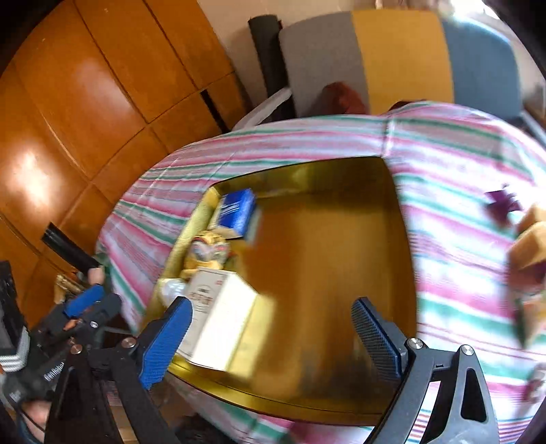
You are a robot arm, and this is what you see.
1. whats closer to the camera the spot at (446, 221) or the spot at (185, 315)
Tell me briefly.
Going with the spot at (185, 315).
2. What's the distance from my viewpoint to the spot at (104, 267)? Tell me briefly.
Close to 425 mm.
3. How far into the scene is the spot at (123, 190), counting from the camera? Answer in a sentence.
It's about 762 mm away.
4. What distance separates the spot at (256, 392) from the camera? Tell me briefly.
Maybe 168 mm.
5. Compare the spot at (290, 125) with the spot at (340, 226): which one is closer to the camera? Answer in a sentence.
The spot at (340, 226) sits closer.
